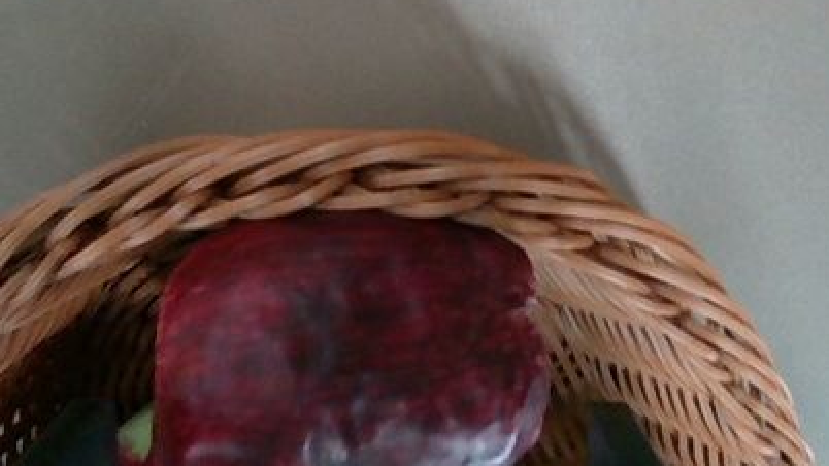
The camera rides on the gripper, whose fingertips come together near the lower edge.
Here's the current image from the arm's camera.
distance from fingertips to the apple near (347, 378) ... 23 mm.
